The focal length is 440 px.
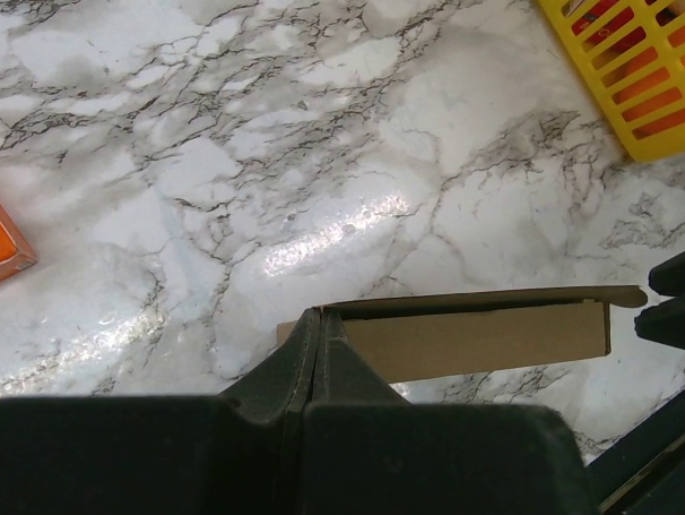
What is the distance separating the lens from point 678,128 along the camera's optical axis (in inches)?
11.05

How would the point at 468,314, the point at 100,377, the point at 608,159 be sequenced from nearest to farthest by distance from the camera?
the point at 468,314
the point at 100,377
the point at 608,159

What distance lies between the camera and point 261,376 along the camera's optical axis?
0.09m

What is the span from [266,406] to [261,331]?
16.5cm

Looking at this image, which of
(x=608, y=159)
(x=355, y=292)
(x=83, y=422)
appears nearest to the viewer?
(x=83, y=422)

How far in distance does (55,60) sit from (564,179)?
0.32 metres

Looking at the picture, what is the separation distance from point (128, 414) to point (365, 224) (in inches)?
9.20

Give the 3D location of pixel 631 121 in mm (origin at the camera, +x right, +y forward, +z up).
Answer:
(200, 307, 94)

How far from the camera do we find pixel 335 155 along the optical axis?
0.27 meters

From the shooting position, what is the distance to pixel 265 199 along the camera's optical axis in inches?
9.80

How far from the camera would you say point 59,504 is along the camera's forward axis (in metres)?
0.03

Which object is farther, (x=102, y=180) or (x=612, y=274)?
(x=612, y=274)

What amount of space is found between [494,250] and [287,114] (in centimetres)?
15.4

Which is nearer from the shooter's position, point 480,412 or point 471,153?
point 480,412

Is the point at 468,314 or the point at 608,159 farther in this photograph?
the point at 608,159

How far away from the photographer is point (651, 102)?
289mm

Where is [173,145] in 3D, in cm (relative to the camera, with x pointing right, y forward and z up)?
(-9.2, 24.1, 6.1)

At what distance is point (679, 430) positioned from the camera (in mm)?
296

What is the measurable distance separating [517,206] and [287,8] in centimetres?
19.4

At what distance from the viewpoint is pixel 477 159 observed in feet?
0.97

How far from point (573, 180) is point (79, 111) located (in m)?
0.31

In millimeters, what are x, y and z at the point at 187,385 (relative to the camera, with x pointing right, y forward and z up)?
(-78, 219, -64)

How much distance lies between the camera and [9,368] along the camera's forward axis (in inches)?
7.87
